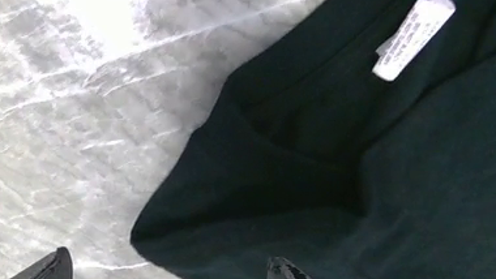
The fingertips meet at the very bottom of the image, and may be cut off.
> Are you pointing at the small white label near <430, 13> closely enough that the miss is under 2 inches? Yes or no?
No.
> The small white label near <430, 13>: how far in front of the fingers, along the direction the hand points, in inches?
3.3 inches.
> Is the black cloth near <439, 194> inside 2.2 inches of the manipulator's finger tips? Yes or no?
No.
